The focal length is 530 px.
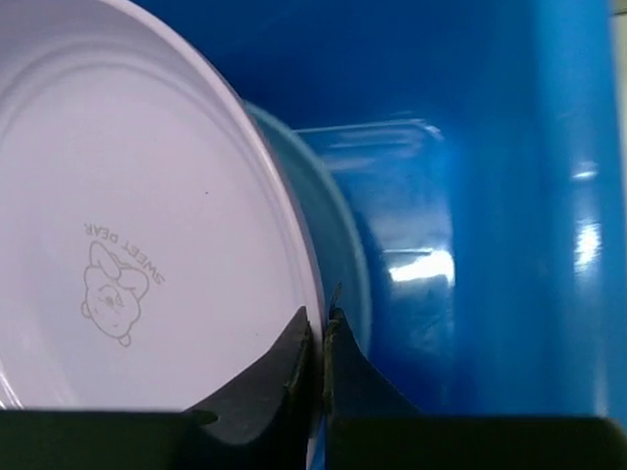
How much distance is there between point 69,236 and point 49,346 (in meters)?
0.047

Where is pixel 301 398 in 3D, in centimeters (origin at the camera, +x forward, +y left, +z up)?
(8.4, 0.2, -2.6)

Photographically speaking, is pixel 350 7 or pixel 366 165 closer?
pixel 350 7

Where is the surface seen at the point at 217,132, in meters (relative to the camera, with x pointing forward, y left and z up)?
(0.161, 0.028, 0.030)

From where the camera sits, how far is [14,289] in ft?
0.693

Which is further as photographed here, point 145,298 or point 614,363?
point 145,298

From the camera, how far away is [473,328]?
0.228 meters

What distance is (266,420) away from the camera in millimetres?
73

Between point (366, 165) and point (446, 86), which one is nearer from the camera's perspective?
point (446, 86)

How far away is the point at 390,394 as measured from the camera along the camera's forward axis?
8.6 centimetres

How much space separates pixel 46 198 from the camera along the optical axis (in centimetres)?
19.6

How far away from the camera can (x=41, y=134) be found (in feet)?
0.631

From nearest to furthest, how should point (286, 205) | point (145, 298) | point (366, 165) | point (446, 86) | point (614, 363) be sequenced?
point (614, 363) < point (286, 205) < point (145, 298) < point (446, 86) < point (366, 165)

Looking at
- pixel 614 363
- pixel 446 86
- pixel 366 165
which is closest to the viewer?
pixel 614 363

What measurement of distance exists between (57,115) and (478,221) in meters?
0.168

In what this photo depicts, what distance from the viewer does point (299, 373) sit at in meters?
0.099

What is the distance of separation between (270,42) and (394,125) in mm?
72

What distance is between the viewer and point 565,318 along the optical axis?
0.400ft

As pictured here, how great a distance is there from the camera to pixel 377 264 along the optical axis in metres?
0.247

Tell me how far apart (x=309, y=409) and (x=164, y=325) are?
0.364ft

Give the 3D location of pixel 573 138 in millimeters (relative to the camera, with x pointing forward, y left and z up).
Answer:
(121, -61, 22)

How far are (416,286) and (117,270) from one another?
128mm

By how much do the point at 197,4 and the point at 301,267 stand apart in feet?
0.372
